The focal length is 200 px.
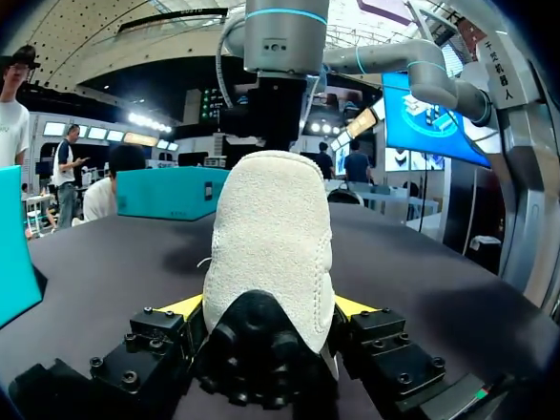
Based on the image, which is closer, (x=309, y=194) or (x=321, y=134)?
(x=309, y=194)

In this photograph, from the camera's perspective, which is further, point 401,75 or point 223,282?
point 401,75

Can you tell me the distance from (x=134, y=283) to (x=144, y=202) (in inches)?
15.64

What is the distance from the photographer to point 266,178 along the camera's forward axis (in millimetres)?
93

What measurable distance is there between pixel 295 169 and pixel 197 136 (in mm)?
6297

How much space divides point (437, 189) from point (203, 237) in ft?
11.511

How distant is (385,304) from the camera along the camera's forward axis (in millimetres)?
174

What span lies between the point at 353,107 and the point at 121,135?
717.2 cm

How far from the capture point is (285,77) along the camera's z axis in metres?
0.183

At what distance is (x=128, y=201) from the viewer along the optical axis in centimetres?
48.6

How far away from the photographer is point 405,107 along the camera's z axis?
1.186 metres

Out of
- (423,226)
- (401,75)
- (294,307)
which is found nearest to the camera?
(294,307)

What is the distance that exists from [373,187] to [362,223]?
1.895m

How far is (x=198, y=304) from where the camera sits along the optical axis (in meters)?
0.084

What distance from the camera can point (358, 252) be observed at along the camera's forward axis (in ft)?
1.080

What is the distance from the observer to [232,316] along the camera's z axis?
63 mm

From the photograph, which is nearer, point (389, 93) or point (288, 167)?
point (288, 167)

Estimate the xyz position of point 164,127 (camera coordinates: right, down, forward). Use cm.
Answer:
(-355.8, -264.7, 519.9)

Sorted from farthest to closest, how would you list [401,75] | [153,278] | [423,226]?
[423,226] → [401,75] → [153,278]

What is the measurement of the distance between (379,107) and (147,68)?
6751 mm

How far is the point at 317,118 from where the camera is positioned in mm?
5389

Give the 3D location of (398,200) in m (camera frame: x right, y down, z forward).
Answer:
(1.354, -0.118, 2.028)

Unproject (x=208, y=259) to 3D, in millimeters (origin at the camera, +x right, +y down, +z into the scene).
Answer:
(-101, 69, 268)
